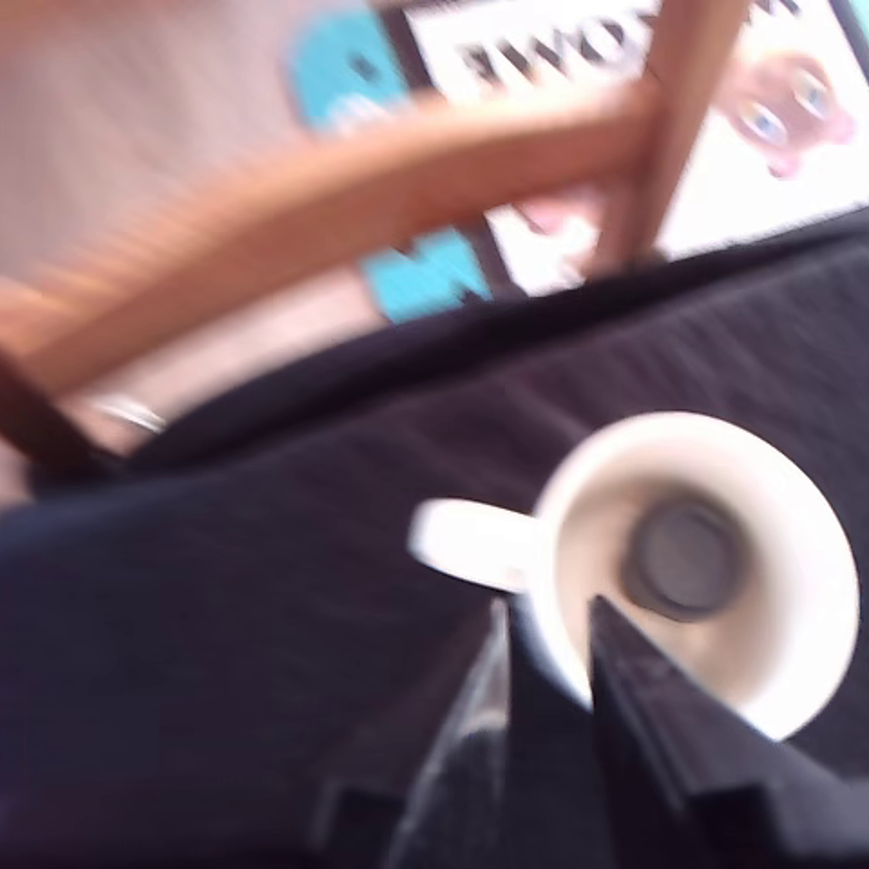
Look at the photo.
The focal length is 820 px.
A tight bounding box around the grey coffee capsule at <685, 556> must grow to also include the cup. Which side edge has to be pushed outward, the left or right one? right
Which direction, right or left in the image, do you nudge the cup to move it nearer the grey coffee capsule at <685, 556>? left
